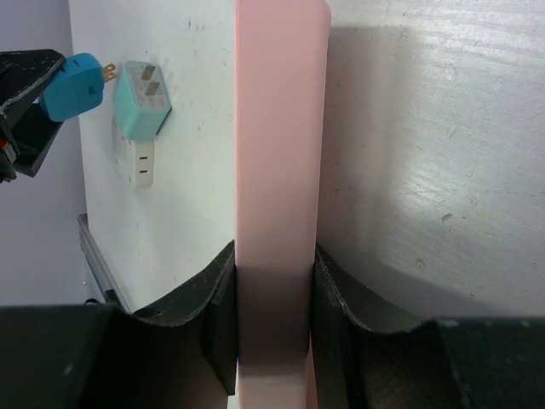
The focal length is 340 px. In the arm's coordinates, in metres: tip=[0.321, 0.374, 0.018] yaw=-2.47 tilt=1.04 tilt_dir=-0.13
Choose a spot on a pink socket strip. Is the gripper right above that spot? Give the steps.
Pink socket strip: pixel (281, 34)
Going straight down, the gripper lands at: (300, 243)
Offset right in the picture ≈ 0.032 m (measured parallel to the ground, though from here the point appears left of the landing spot)
Offset up in the picture ≈ 0.078 m
Picture right, in the arm's axes = (cos(yaw), sin(yaw)) = (cos(-2.47), sin(-2.47)) = (-0.783, -0.622)
Picture up, in the arm's axes = (-sin(yaw), cos(yaw)) = (0.622, -0.783)
Move = offset right * picture right + offset up * picture up = 0.032 * (-0.783, -0.622) + 0.078 * (0.622, -0.783) = (0.023, -0.081) m
New position = tip + move = (0.321, 0.374) + (0.023, -0.081) = (0.344, 0.293) m
Distance to move = sqrt(0.023^2 + (-0.081)^2) = 0.084 m
Lined up (within 0.02 m)? 0.084 >= 0.02, so no
